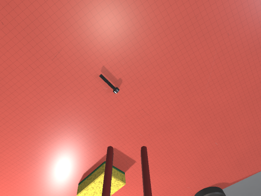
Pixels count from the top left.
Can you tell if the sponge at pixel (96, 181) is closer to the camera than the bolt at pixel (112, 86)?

Nope.

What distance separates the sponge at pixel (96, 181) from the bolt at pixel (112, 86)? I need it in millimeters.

Around 219 millimeters.

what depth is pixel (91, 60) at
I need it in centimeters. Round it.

Around 32 centimeters.

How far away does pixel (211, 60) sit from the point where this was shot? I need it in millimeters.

Around 338 millimeters.

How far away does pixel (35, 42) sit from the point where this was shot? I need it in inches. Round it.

Around 12 inches.

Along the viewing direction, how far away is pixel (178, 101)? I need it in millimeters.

Around 372 millimeters.

